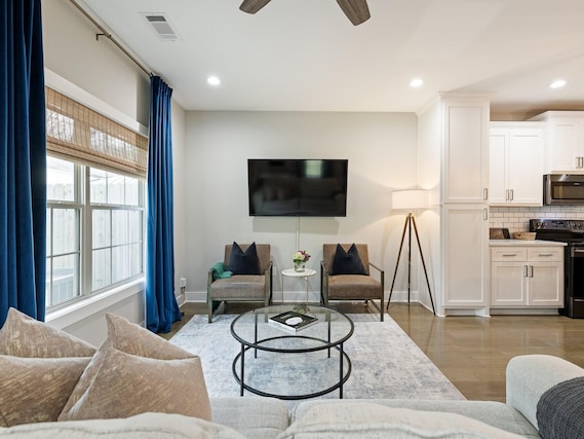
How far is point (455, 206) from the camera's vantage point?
3.61 m

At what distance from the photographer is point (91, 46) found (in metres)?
2.41

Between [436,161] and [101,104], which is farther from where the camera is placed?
[436,161]

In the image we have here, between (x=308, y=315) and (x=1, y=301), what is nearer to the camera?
(x=1, y=301)

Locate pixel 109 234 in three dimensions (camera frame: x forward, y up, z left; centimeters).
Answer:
(283, -14, 169)

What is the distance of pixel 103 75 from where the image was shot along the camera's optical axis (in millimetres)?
2555

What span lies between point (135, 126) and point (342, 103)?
2.52m

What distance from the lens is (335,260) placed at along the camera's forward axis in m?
4.01

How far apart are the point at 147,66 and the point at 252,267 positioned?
2.55m

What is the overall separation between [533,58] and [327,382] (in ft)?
11.4

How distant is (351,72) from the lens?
122 inches

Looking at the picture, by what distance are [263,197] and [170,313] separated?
184 cm

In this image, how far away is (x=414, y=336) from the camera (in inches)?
119

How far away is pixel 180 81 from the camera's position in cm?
340

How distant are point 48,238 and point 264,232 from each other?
2.55m

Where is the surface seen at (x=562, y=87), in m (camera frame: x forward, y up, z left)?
(3.36, 1.55, -3.21)

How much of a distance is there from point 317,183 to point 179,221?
6.48ft

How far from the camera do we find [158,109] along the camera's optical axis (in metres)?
3.26

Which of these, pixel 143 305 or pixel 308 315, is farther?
pixel 143 305

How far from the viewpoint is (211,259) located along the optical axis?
4365 mm

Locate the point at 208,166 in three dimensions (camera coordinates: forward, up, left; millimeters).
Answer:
(4359, 776, 1199)

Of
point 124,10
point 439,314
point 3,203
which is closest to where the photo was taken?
point 3,203

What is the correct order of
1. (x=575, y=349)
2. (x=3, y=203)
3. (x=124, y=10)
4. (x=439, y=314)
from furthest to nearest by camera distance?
(x=439, y=314), (x=575, y=349), (x=124, y=10), (x=3, y=203)
